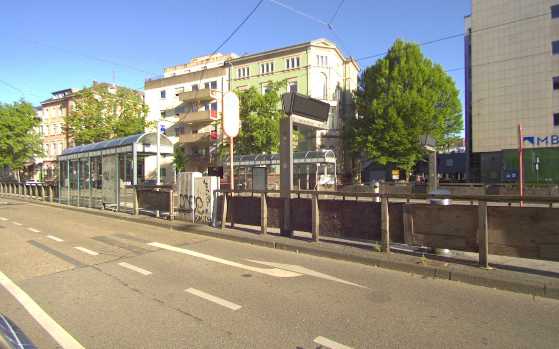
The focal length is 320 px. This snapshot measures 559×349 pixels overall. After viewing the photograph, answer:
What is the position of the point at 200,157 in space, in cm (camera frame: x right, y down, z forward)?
(-1010, -209, 4039)

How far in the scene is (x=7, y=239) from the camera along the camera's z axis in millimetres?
7567

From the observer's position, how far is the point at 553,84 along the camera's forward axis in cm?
3085

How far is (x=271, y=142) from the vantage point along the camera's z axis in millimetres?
30007

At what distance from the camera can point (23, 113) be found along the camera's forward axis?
53.3 meters

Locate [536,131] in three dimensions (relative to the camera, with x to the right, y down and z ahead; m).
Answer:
(24.49, -3.96, 31.55)

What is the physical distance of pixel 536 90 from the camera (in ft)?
104

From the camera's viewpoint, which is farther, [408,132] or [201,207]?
[408,132]

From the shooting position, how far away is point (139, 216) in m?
11.0

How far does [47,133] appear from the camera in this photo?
2323 inches

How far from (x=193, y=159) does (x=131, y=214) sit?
1190 inches

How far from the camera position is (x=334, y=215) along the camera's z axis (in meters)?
6.33

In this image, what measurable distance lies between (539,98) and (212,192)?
35772mm

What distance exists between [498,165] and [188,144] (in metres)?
36.0

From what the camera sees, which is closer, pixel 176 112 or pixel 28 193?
pixel 28 193

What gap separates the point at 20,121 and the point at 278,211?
62.7m

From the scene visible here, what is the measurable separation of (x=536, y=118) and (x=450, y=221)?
3484 centimetres

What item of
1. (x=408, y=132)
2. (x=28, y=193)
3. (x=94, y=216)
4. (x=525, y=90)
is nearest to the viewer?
(x=94, y=216)

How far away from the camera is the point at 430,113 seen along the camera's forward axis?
1139 inches

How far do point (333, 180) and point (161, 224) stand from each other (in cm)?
2746

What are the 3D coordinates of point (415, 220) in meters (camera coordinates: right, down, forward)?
(2.22, 0.72, 5.31)

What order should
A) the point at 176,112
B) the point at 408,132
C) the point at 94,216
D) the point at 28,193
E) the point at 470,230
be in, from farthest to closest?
the point at 176,112
the point at 408,132
the point at 28,193
the point at 94,216
the point at 470,230
